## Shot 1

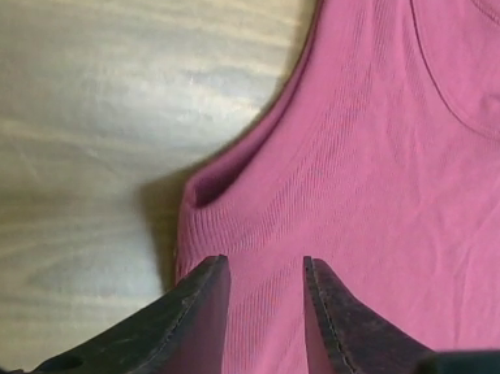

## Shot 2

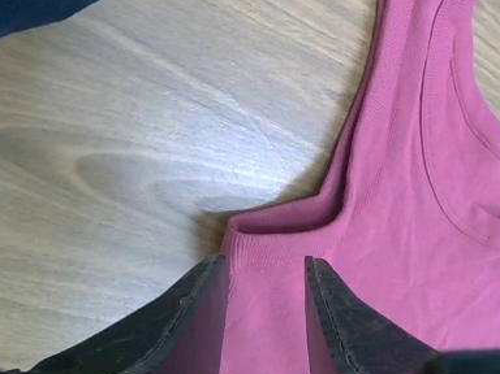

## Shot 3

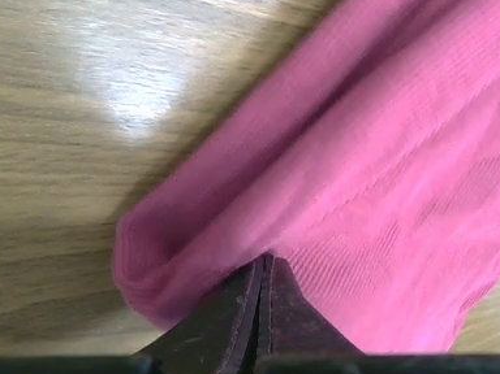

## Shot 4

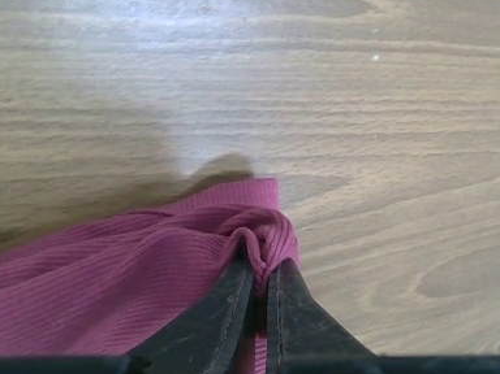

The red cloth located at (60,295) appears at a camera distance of 16.3 cm.
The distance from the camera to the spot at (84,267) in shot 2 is 22.6 cm.
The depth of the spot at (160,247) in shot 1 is 19.6 cm.
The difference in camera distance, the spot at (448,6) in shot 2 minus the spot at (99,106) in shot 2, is 6.9 cm.
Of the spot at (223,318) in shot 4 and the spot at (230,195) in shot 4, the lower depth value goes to the spot at (223,318) in shot 4.
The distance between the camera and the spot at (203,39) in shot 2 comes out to 23.1 cm.
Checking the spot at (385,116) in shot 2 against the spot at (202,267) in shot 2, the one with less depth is the spot at (202,267) in shot 2.
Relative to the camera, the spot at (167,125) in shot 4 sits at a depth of 18.0 cm.
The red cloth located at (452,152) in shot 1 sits 27.1 cm from the camera.
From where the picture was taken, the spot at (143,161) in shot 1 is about 18.5 cm away.
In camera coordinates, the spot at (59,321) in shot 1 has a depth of 18.2 cm.
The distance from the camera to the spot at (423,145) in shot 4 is 24.3 cm.
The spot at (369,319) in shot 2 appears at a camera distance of 9.0 cm.
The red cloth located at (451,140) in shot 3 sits 17.4 cm from the camera.
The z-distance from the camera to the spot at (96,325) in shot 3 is 13.7 cm.
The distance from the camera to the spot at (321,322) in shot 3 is 9.0 cm.
